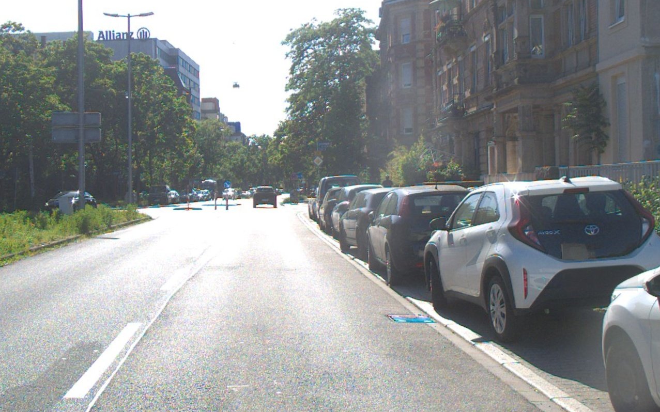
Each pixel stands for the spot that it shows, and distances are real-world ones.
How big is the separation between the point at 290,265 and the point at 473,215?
25.3 feet

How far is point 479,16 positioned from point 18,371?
114 feet

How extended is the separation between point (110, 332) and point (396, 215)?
19.4 ft

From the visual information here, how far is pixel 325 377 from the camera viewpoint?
688cm

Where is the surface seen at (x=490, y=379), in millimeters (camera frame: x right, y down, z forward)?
(1328, 1375, 7077)

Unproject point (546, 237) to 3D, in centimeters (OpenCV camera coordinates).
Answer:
(208, 29, 824)

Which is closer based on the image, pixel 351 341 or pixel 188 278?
pixel 351 341

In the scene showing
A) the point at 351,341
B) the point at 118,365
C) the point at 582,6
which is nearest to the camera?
the point at 118,365

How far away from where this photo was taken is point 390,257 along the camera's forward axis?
13410 millimetres

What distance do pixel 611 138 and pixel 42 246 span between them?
50.1ft

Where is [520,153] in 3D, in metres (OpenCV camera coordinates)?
(6.37, -1.70, 28.42)

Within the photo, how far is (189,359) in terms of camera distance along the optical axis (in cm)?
740

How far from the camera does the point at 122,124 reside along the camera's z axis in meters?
74.1

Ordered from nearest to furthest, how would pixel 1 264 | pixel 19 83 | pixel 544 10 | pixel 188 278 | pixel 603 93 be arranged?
pixel 188 278, pixel 1 264, pixel 603 93, pixel 544 10, pixel 19 83

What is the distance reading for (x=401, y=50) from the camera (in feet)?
224

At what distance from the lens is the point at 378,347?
8.26 metres

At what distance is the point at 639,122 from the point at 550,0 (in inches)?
319

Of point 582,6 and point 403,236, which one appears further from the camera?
point 582,6

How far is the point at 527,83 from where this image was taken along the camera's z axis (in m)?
28.2

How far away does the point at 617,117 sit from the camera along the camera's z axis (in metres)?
23.2

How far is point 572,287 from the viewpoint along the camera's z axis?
8.02 metres

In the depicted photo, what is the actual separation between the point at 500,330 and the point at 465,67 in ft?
113

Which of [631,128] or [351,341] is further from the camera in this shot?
[631,128]
